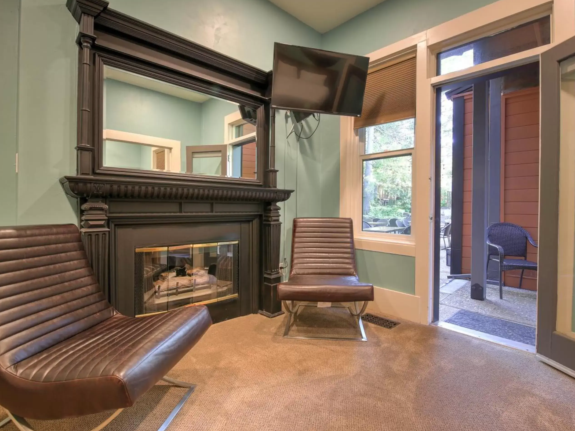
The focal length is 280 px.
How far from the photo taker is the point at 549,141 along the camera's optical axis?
180cm

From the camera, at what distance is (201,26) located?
2.42 metres

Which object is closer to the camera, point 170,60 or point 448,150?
point 170,60

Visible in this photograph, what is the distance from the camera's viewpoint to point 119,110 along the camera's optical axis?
2042 millimetres

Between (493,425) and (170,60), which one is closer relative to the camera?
(493,425)

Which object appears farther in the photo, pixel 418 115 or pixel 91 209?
pixel 418 115

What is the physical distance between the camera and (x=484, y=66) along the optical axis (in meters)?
2.14

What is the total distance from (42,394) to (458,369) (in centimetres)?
209

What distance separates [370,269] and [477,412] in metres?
1.61

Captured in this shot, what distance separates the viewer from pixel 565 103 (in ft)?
5.80

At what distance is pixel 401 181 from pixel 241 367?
2175 millimetres

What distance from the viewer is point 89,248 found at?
5.93ft

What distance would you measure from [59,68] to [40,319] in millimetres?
1552

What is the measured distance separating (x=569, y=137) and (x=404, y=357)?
1.83 metres

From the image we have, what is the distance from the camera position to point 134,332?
1387 millimetres

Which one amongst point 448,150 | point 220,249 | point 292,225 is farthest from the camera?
point 448,150

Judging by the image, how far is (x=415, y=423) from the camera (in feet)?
4.21

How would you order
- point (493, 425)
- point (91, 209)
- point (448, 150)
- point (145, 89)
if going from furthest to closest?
point (448, 150)
point (145, 89)
point (91, 209)
point (493, 425)

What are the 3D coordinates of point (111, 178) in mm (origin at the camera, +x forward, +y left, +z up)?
(1883, 1129, 243)

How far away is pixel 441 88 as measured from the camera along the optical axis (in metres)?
2.49

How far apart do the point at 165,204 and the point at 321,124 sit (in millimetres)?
2000

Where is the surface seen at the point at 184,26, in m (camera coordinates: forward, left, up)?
(2.34, 0.83, 1.54)

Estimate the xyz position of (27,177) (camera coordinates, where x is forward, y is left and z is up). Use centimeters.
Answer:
(179, 157, 23)
